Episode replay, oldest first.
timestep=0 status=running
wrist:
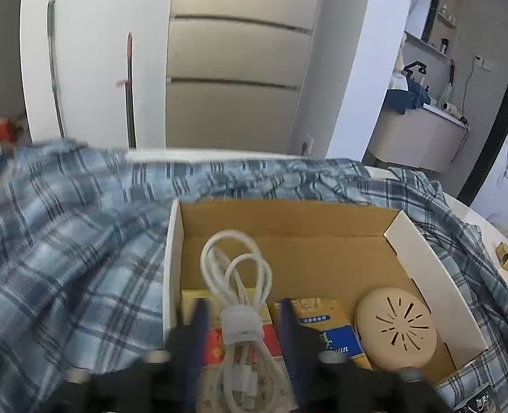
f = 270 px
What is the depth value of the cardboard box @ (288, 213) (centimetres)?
24.6 cm.
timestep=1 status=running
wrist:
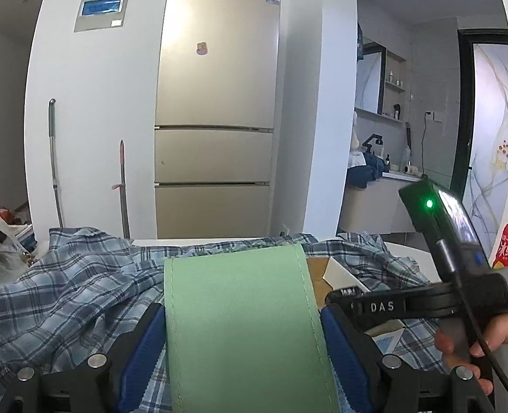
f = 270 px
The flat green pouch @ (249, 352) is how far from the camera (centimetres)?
9.9 cm.
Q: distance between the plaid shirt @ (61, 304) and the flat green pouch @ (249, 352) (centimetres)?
28.0 cm.
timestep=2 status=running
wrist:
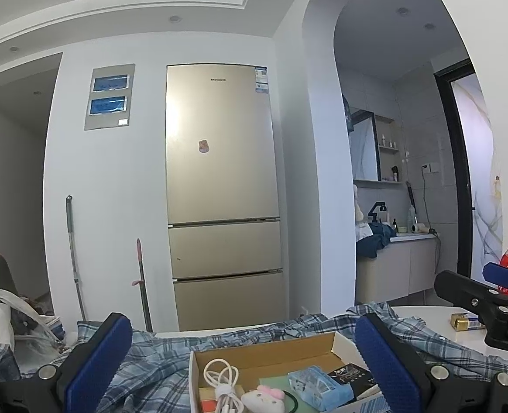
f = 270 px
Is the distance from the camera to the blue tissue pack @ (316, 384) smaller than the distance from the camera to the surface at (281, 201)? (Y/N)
Y.
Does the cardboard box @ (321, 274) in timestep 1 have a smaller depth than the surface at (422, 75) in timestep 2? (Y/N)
Y.
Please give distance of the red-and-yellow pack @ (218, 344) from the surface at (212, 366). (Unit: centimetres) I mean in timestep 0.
1.4 cm.
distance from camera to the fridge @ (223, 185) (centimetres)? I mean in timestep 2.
123.0 cm.
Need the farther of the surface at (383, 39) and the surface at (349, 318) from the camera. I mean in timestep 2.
The surface at (383, 39).
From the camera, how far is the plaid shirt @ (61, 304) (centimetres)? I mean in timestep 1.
24.7 cm.
